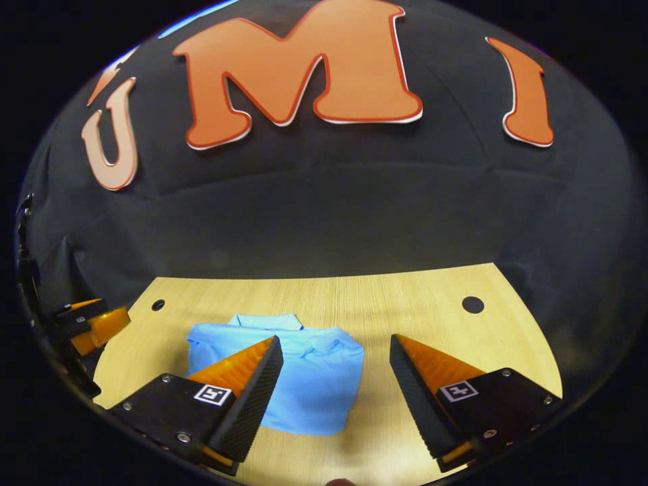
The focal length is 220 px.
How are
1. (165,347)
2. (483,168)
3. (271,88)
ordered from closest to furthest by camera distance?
(271,88) < (483,168) < (165,347)

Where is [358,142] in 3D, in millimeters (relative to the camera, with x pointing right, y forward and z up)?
(46, 268, 159)

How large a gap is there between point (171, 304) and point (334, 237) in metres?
0.50

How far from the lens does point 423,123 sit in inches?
9.23

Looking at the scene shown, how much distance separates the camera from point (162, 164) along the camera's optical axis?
28.8 cm

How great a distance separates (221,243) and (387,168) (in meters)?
0.37

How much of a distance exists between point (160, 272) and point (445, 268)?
82.6 centimetres

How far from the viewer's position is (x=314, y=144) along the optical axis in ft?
0.90

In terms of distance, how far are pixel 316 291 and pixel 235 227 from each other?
0.23m

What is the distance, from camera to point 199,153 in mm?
280

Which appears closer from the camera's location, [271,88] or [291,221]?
[271,88]

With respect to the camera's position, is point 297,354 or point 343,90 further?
point 297,354

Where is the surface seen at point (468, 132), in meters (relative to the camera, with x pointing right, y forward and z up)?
(0.214, 0.229, 0.190)

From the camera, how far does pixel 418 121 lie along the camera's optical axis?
0.768ft

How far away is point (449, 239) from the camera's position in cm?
39.3

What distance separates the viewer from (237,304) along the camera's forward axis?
1.511ft

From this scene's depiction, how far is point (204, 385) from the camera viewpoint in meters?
0.07

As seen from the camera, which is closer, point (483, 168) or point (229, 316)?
point (483, 168)

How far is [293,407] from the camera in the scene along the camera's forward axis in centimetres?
22.1

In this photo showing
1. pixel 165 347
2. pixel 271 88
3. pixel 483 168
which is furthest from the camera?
pixel 165 347

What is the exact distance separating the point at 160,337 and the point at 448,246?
70.7cm

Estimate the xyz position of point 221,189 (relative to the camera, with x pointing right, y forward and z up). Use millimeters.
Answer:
(-176, 332, 105)

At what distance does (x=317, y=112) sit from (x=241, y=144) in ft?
0.40
